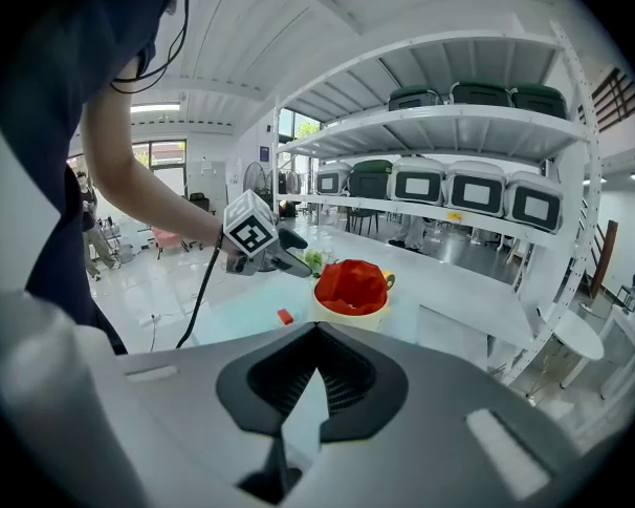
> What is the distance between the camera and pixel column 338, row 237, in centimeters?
About 147cm
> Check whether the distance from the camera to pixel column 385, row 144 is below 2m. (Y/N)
Y
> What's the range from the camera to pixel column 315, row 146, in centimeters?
About 113cm
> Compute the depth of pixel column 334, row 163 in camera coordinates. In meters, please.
About 1.03m
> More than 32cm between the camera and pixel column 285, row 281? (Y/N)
Y
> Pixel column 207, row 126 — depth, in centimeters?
About 271cm
